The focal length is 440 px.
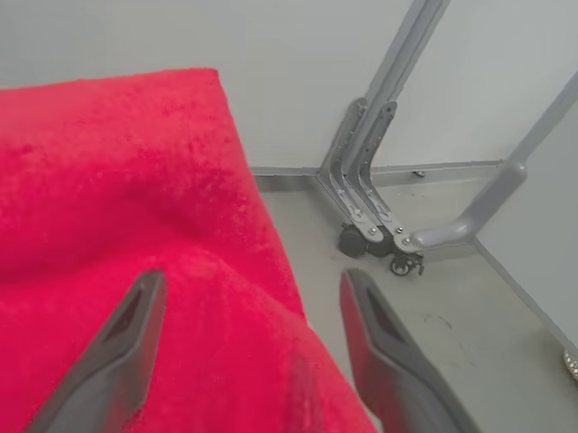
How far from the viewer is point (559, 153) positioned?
744 mm

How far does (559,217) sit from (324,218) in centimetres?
40.0

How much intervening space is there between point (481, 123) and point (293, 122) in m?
0.53

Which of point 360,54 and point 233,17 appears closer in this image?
point 233,17

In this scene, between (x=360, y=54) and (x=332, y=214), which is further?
(x=332, y=214)

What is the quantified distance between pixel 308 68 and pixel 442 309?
0.51m

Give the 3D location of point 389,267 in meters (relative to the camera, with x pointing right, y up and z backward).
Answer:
(0.191, -0.101, -0.869)

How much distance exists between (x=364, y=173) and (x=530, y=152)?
30.0 centimetres

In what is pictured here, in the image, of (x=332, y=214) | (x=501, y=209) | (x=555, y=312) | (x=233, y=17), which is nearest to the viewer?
(x=233, y=17)

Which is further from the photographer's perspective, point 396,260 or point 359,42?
point 396,260

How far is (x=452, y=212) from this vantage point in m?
1.10

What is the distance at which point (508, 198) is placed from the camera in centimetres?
82.0

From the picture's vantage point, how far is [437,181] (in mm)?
1189

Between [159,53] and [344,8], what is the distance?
296 mm

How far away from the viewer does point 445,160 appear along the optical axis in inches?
45.09

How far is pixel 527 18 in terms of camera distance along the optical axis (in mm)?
900

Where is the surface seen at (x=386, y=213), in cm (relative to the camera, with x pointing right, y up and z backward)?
(19.2, 0.6, -90.2)

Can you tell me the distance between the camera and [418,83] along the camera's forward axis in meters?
0.90

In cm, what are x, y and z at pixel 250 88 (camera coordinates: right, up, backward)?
(-6.6, 21.1, -72.6)

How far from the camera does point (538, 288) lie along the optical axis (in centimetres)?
77.3

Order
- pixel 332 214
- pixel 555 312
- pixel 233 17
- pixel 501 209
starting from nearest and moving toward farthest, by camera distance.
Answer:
pixel 233 17
pixel 555 312
pixel 501 209
pixel 332 214

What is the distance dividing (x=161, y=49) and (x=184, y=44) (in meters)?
0.03

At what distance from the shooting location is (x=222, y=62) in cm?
66.7
